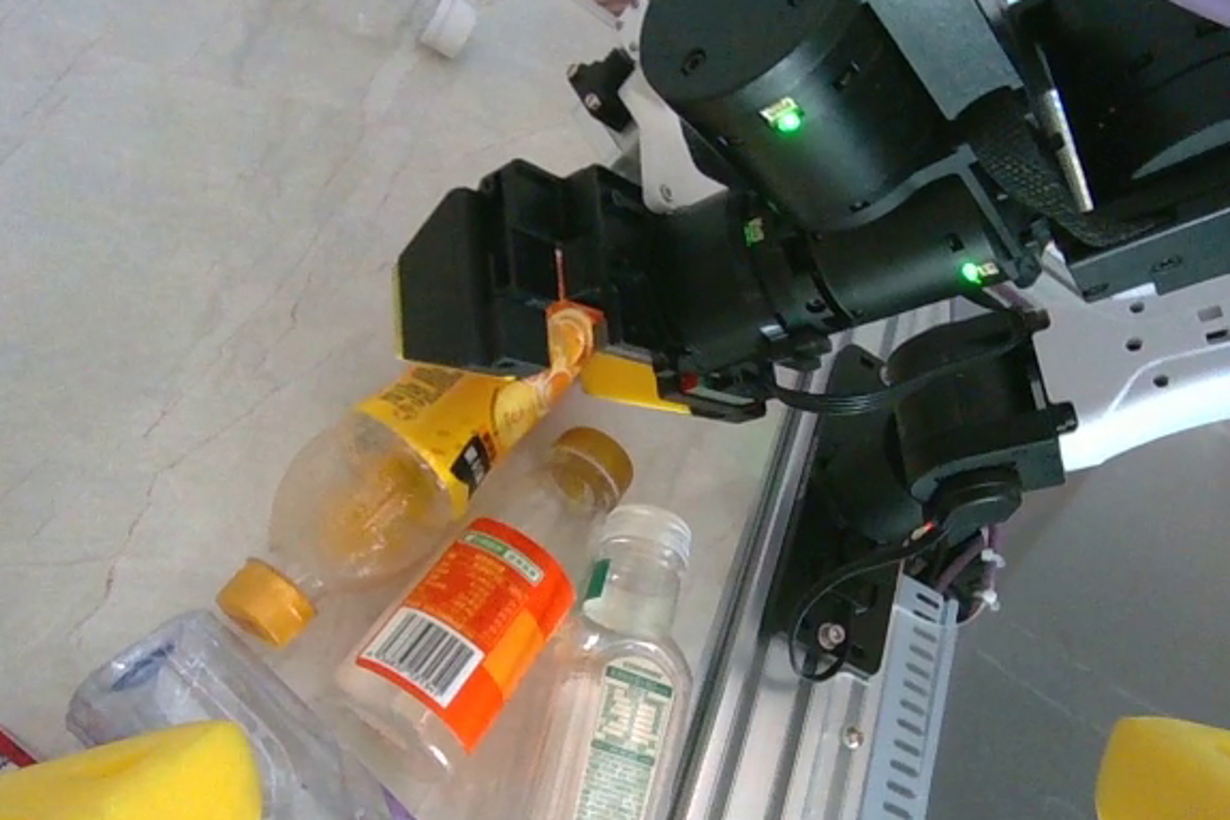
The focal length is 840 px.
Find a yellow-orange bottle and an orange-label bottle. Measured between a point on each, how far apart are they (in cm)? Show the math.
Yellow-orange bottle: pixel (379, 487), depth ≈ 32.7 cm
Orange-label bottle: pixel (460, 639), depth ≈ 30.0 cm
Difference in the image plane ≈ 6.6 cm
Depth difference = 32.7 - 30.0 = 2.7 cm
Total distance = √(difference in the image plane² + depth difference²) = √(6.6² + 2.7²) = 7.1 cm
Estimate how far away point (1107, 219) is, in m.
0.198
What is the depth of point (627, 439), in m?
0.438
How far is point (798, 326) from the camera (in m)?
0.260
